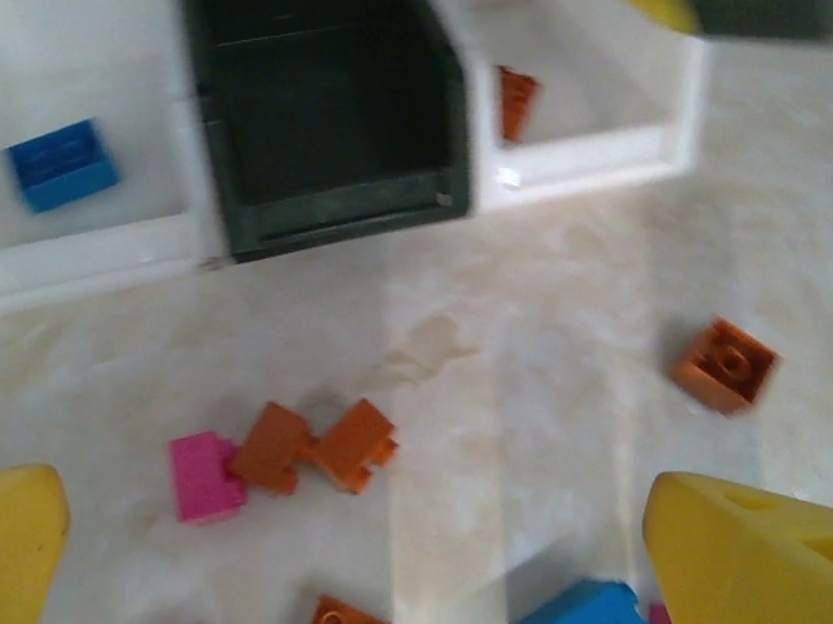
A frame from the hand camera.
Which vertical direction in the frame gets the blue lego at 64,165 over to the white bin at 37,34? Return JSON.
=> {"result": "up"}
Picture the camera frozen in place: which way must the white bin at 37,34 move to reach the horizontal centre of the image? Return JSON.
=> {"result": "right"}
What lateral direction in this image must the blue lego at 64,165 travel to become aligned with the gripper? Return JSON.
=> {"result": "right"}
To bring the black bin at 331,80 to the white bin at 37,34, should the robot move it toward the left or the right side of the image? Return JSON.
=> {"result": "left"}
